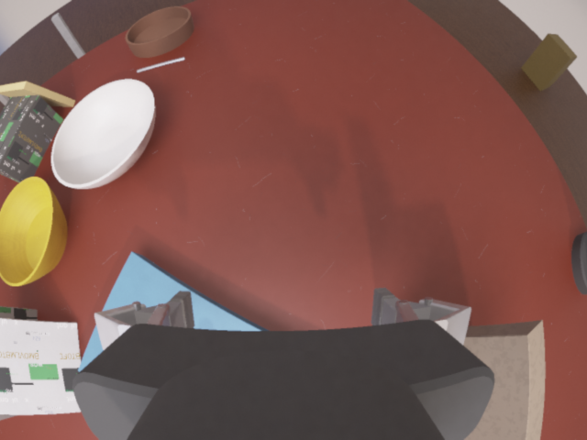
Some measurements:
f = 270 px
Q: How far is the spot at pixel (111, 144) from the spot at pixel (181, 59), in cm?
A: 14.4
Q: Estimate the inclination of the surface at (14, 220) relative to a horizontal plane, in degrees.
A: 65
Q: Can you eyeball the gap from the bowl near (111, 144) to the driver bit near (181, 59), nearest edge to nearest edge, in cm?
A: 6.5
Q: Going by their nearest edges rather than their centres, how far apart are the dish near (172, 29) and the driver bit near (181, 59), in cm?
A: 2.5
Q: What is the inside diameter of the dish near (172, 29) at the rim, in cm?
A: 9.7
